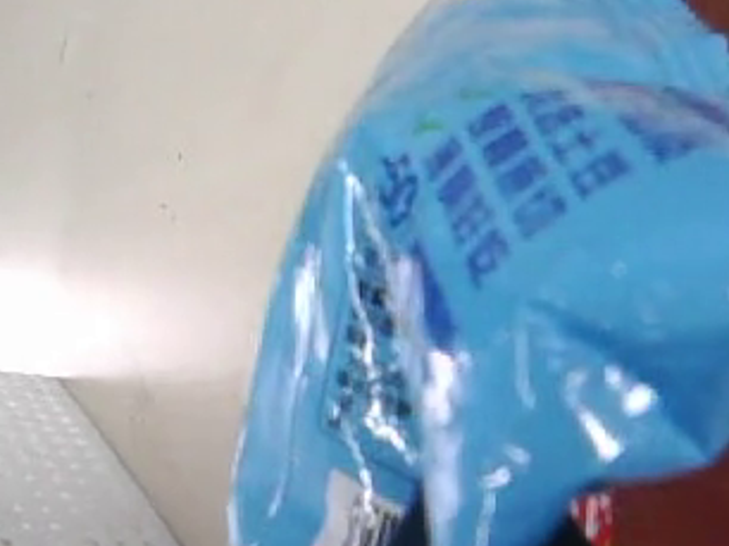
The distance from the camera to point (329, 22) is 0.29m.
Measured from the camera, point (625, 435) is 0.08m away.
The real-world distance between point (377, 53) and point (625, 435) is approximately 0.20m.
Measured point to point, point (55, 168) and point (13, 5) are 0.12m apart.
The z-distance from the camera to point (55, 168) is 0.46m.
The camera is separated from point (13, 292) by 0.49m.
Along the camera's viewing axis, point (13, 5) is 0.55m out.
